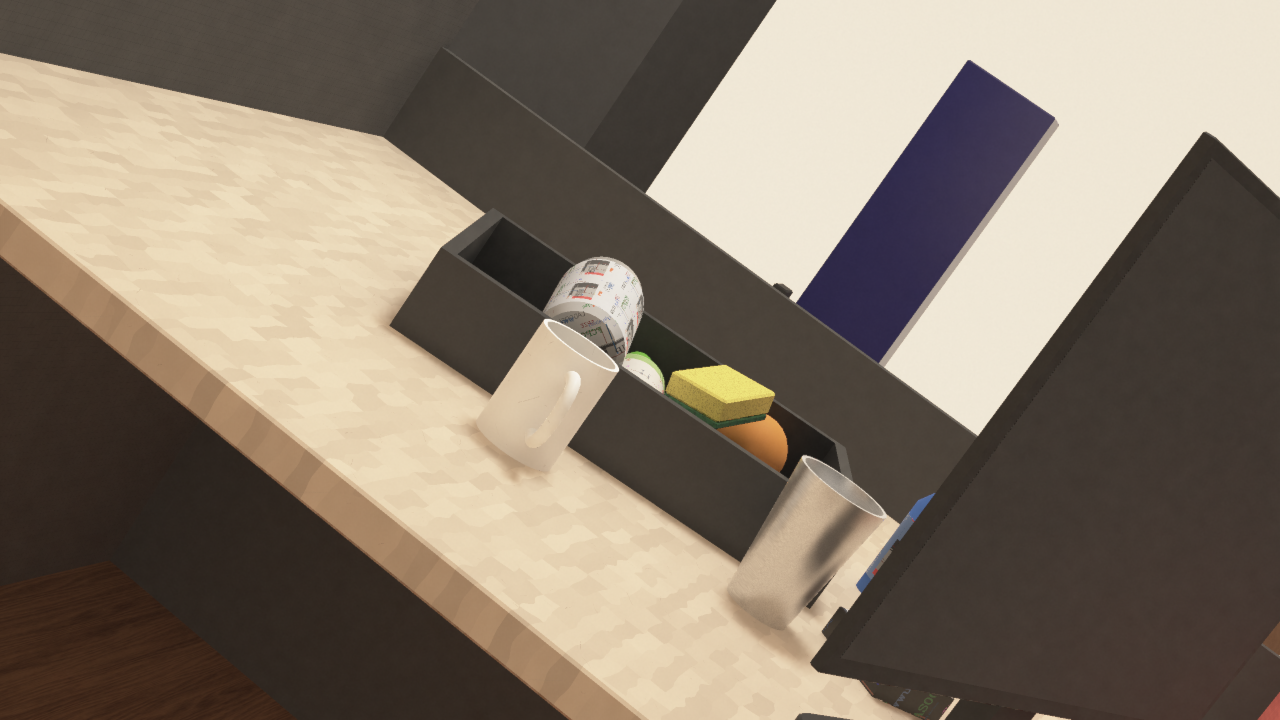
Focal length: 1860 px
**What is the true 3D distance from the mug at <546, 395> to the cup at <803, 543>? No need to be exact. Tell me briefly.**
About 21 cm, straight-line.

**Of the two, the cup at <803, 543> and the sponge at <720, 396>, which is closest to the camera? Answer in a sentence.**
Pretty sure it's the cup.

**how much further is the spot at <789, 442> than the spot at <1240, 655> from the cam
No need to be exact. Tell me briefly.**
36 cm.

